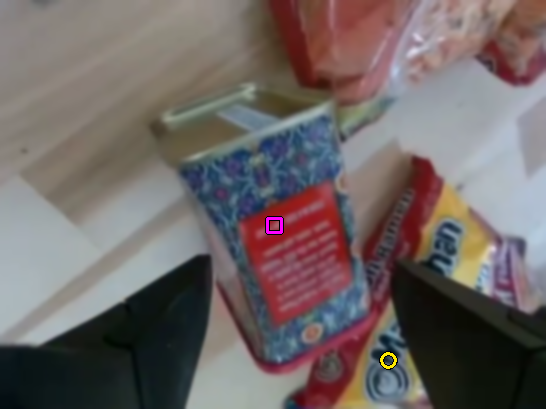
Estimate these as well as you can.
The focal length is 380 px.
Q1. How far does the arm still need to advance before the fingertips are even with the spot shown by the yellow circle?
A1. 0.045 m

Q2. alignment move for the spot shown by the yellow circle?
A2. right 0.046 m and down 0.074 m

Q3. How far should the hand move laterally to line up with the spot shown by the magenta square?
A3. left 0.009 m

